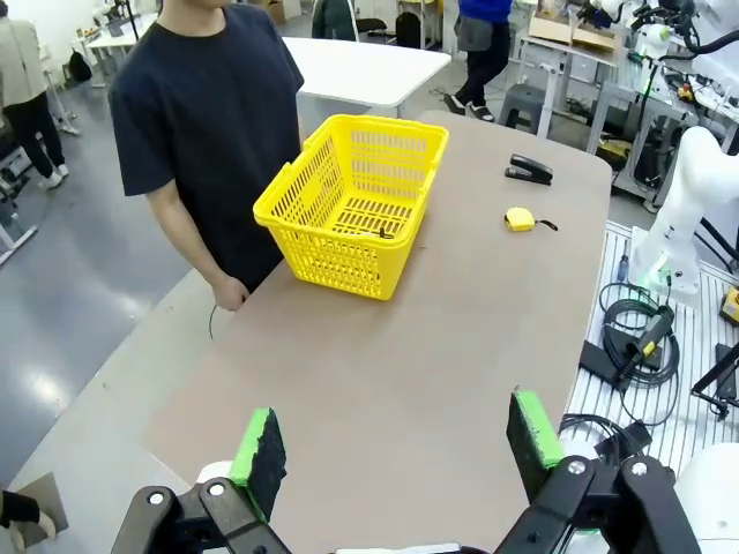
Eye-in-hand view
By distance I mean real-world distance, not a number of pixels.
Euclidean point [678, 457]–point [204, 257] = 113.4 cm.
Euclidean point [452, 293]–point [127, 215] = 251.5 cm.
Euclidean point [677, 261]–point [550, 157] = 44.9 cm.
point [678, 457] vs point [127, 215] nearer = Point [678, 457].
